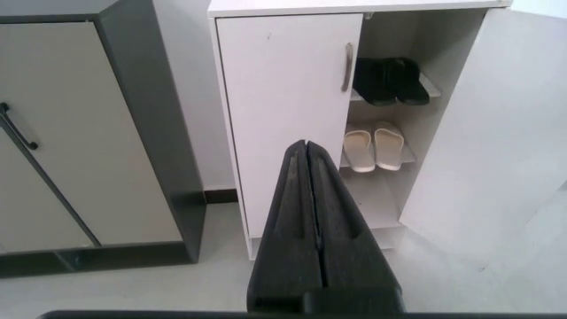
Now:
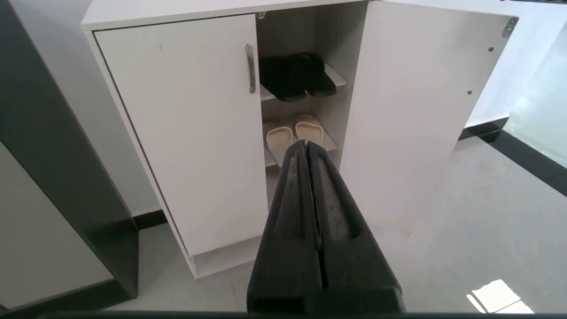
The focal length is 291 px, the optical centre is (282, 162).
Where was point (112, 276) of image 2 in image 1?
[181, 239]
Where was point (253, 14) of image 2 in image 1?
[361, 14]
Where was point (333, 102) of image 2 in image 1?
[421, 113]
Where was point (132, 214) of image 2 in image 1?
[204, 188]
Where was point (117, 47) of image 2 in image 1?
[233, 34]
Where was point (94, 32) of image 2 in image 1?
[216, 19]
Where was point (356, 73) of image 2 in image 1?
[455, 86]
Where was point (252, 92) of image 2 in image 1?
[343, 91]
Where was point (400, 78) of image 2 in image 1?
[507, 96]
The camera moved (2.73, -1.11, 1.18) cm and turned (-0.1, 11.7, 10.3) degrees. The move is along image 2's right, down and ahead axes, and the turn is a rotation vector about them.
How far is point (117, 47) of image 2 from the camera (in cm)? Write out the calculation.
Same point in image 1: (233, 34)
Lens distortion: small
Without the rotation = (233, 34) rotated by (0.1, -11.7, -10.3) degrees = (145, 42)
Disparity in x = 145 - 117 = 28 px
Pixels from centre = 145 - 282 = -137 px
Depth = (focal length * move right - pixels from centre * move ahead) / disparity = (291 * 2.73 - (-137) * 1.18) / 28 = (794.43 - (-161.66)) / 28 = 956.09 / 28 = 34.1 cm
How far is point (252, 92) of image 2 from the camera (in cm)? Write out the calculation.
Same point in image 1: (343, 91)
Lens distortion: small
Without the rotation = (343, 91) rotated by (0.1, -11.7, -10.3) degrees = (270, 87)
Disparity in x = 270 - 252 = 18 px
Pixels from centre = 270 - 282 = -12 px
Depth = (focal length * move right - pixels from centre * move ahead) / disparity = (291 * 2.73 - (-12) * 1.18) / 18 = (794.43 - (-14.16)) / 18 = 808.59 / 18 = 44.9 cm
